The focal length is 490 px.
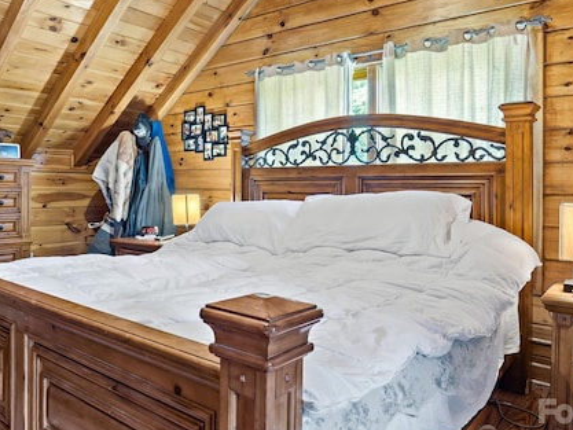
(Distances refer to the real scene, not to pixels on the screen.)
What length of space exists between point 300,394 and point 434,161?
7.67ft

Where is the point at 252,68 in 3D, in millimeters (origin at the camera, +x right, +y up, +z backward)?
(-281, 1189, -3923)

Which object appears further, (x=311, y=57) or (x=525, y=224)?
(x=311, y=57)

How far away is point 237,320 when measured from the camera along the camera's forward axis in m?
0.83

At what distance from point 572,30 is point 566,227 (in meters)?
1.09

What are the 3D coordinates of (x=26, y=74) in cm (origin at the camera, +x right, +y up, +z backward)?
(-193, 104, -346)

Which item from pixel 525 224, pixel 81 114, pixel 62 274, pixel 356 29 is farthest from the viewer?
pixel 81 114

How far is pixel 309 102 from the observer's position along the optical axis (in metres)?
3.54

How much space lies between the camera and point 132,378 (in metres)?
1.17

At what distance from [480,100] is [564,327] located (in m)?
1.35

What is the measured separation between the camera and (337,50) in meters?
3.47

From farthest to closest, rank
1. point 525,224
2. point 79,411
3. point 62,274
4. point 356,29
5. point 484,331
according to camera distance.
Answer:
point 356,29 → point 525,224 → point 62,274 → point 484,331 → point 79,411

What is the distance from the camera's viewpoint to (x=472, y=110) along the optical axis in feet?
9.54

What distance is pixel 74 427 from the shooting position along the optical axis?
1.37m

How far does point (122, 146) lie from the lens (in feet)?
13.6

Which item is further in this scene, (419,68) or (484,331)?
(419,68)

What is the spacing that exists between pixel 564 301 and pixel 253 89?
263 centimetres

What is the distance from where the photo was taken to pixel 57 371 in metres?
1.43

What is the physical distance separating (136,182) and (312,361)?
3403 mm

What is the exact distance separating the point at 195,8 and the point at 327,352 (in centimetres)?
303

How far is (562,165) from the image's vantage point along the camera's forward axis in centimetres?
271

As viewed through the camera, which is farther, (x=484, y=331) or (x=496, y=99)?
(x=496, y=99)

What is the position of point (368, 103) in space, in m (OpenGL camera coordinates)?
(0.55, 0.75, -3.35)
